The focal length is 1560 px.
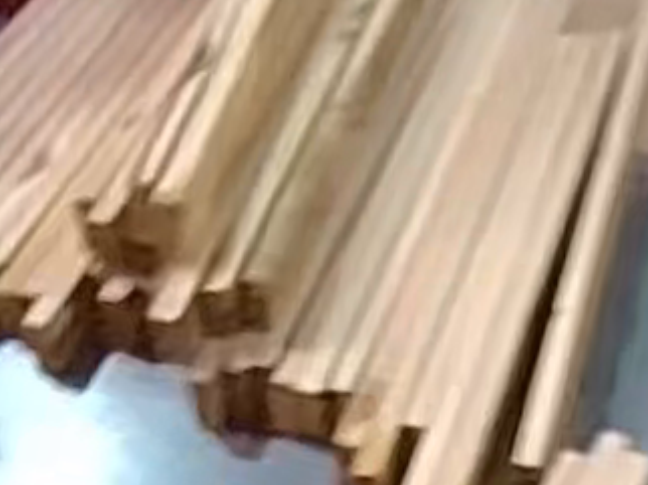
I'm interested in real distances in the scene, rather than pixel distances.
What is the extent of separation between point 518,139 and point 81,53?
340 millimetres

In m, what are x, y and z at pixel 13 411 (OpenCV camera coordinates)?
(-0.197, 0.107, 1.022)

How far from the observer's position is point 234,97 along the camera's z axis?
1037 millimetres

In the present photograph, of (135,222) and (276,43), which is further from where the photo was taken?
(276,43)

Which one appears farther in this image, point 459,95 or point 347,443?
point 459,95

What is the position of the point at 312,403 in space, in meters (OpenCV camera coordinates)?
(-0.006, 0.097, 0.956)

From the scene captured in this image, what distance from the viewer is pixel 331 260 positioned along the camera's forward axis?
3.384ft

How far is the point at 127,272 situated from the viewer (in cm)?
102.4

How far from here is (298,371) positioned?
3.161 ft

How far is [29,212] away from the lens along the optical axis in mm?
1076

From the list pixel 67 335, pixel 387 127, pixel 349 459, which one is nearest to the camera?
pixel 349 459

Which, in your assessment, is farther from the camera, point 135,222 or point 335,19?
point 335,19

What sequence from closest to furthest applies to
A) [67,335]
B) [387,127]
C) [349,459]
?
[349,459], [67,335], [387,127]

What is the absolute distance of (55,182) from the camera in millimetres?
1099

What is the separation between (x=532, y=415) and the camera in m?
0.923

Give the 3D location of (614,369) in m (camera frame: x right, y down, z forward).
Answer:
(0.188, 0.082, 1.005)

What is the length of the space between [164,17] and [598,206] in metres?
0.386

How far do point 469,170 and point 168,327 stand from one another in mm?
252

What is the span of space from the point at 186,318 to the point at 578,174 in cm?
29.4

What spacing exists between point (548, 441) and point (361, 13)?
386 mm

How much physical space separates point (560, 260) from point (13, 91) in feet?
1.420

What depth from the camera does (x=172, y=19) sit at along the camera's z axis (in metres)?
1.217

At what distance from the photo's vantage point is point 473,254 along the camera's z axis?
102.6cm
